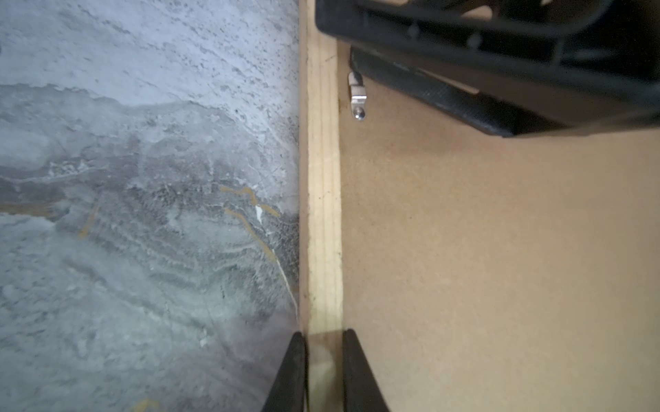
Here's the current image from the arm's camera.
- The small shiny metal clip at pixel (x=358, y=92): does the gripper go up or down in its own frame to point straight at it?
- up
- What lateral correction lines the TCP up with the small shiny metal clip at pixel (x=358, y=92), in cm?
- right: 1.9 cm
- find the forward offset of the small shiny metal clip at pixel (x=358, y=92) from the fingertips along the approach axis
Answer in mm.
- 63 mm
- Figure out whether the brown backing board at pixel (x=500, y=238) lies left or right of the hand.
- right
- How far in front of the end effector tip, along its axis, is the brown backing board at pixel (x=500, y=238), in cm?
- 3.9 cm
